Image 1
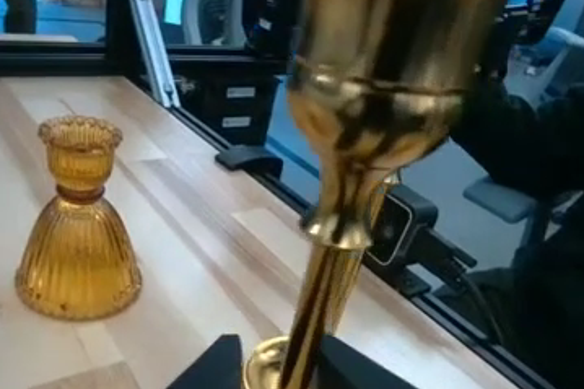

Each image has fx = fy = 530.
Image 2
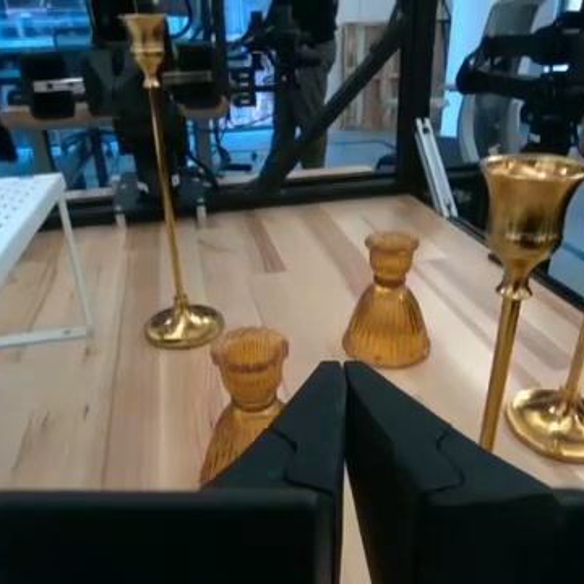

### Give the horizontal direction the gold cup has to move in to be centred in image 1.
left

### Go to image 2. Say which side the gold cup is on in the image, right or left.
right

